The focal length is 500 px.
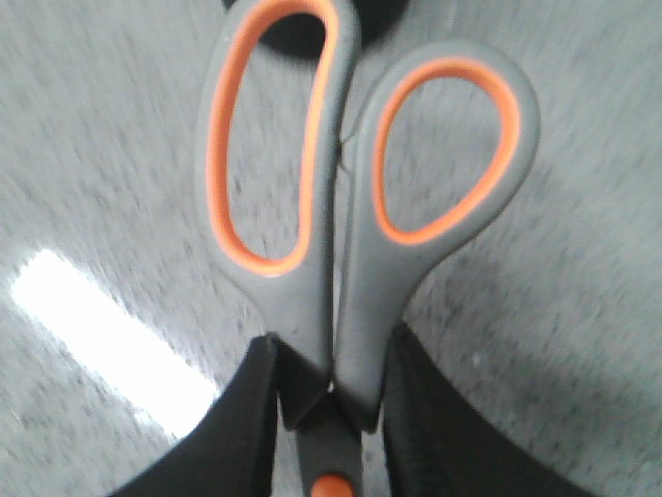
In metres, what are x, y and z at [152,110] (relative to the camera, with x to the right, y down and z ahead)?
(-0.076, -0.053, 0.213)

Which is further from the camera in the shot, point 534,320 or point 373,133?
point 534,320

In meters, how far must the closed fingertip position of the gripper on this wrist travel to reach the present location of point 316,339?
0.010

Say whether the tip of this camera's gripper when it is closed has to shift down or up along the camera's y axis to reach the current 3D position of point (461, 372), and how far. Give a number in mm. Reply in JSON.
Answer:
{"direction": "down", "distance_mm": 20}

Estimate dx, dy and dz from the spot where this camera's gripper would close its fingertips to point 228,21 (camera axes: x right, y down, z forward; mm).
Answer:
(-25, -82, 0)

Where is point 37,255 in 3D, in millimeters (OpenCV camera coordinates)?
(-118, 7, 202)

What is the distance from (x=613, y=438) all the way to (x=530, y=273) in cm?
6.8

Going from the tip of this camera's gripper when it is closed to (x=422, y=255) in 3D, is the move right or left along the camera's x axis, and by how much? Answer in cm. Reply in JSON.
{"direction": "right", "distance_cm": 2.0}

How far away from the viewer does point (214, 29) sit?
218mm

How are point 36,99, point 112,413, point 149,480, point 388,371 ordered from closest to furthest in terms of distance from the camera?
point 149,480
point 388,371
point 112,413
point 36,99

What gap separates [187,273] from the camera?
0.201 m

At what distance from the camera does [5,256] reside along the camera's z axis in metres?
0.202

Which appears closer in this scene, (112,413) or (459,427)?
(459,427)

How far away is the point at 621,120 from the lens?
0.706 feet

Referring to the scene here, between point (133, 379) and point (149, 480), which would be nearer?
point (149, 480)

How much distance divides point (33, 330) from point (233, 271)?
124mm

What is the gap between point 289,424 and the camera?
11.6cm

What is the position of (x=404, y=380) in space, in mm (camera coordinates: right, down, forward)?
(13, 26, 91)

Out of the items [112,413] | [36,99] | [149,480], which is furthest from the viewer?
[36,99]

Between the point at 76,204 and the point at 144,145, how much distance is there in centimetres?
3.6

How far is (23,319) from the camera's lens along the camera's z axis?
0.650 ft

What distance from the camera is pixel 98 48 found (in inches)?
8.54

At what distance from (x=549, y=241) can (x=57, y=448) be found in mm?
205

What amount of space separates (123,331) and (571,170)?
0.628 ft

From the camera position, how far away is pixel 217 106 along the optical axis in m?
0.119

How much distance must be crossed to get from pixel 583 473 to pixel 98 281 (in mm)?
199

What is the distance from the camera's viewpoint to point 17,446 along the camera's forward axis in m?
0.190
